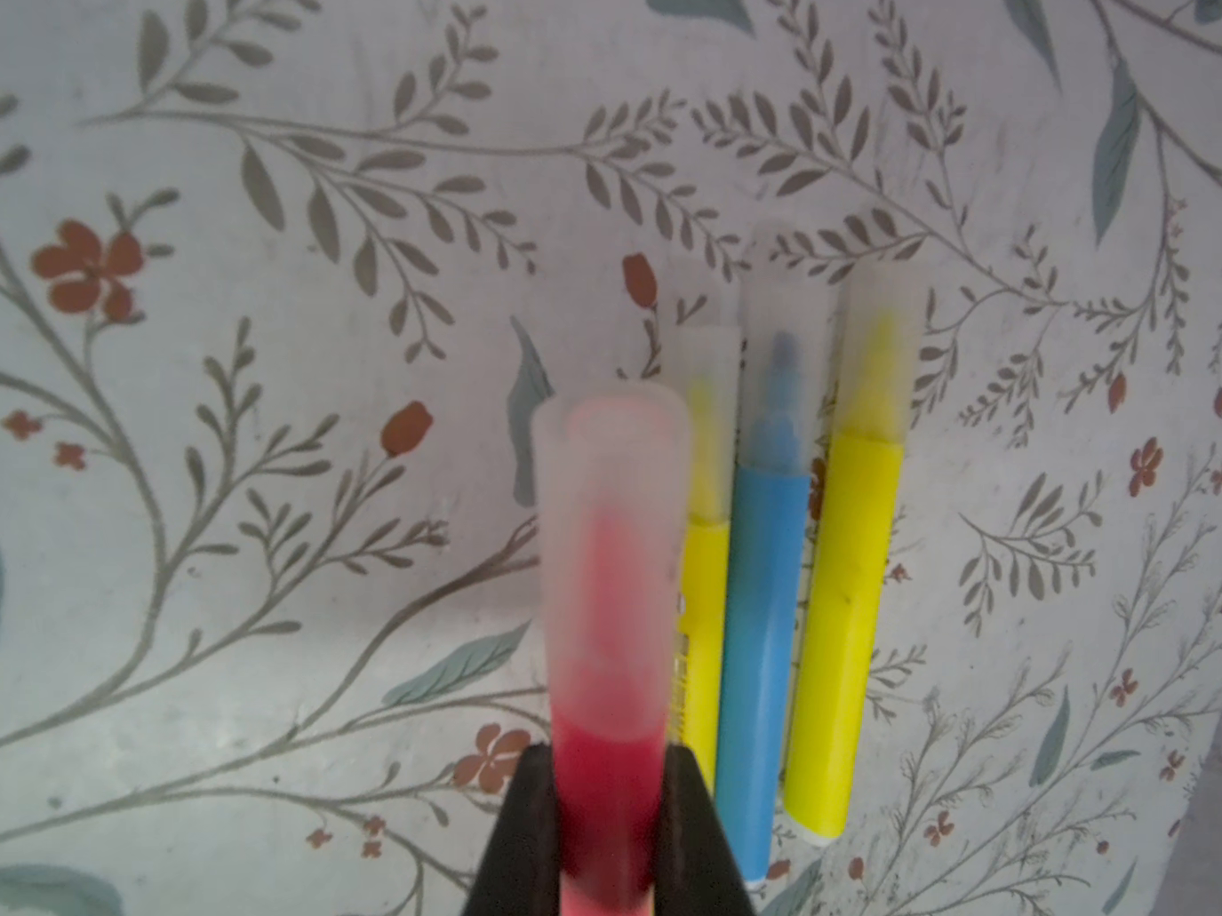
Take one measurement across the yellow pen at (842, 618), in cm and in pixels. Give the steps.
Physical size ≈ 12.9 cm
Opposite edges: (813, 835), (890, 265)
Size in the image = √((890 - 813)² + (835 - 265)²) = 575 px
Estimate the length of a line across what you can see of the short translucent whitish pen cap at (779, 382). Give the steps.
Physical size ≈ 4.1 cm
Opposite edges: (772, 472), (790, 270)
Size in the image = √((790 - 772)² + (472 - 270)²) = 203 px
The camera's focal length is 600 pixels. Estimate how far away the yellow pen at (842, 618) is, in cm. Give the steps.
Depth = focal length × physical size / size in the image = 600 × 12.9 / 575 = 13.5 cm
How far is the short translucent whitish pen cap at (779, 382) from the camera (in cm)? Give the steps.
Depth = focal length × physical size / size in the image = 600 × 4.1 / 203 = 12.1 cm
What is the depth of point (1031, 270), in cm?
15.1
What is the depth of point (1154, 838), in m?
0.245
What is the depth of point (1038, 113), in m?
0.141
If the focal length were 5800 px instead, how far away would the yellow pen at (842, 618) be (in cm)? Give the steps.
Depth = focal length × physical size / size in the image = 5800 × 12.9 / 575 = 130.1 cm
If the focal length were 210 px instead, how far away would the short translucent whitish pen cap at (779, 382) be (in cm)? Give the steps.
Depth = focal length × physical size / size in the image = 210 × 4.1 / 203 = 4.2 cm
